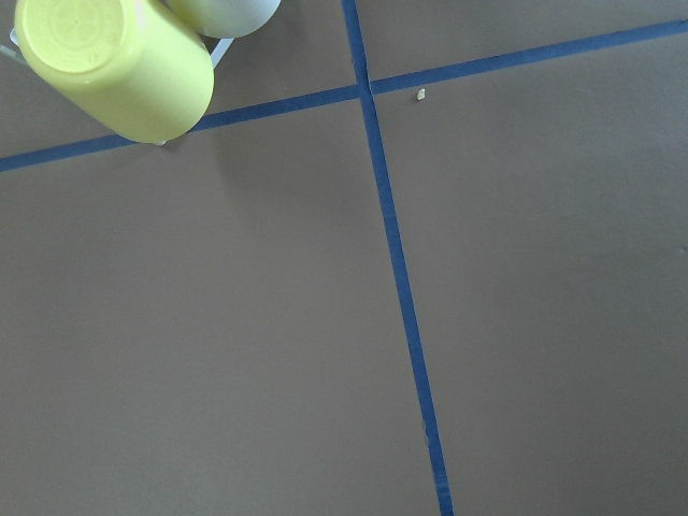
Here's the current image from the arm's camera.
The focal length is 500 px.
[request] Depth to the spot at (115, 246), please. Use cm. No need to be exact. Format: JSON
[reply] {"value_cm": 37}
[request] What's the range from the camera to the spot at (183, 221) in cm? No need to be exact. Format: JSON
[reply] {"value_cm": 37}
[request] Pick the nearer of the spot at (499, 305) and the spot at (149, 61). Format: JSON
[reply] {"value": "spot at (149, 61)"}
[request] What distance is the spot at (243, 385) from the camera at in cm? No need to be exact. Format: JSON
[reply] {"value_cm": 38}
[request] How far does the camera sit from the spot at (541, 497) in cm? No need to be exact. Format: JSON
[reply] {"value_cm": 38}
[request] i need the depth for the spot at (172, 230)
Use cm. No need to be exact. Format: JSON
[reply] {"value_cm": 37}
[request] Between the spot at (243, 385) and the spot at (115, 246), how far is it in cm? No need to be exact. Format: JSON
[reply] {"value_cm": 14}
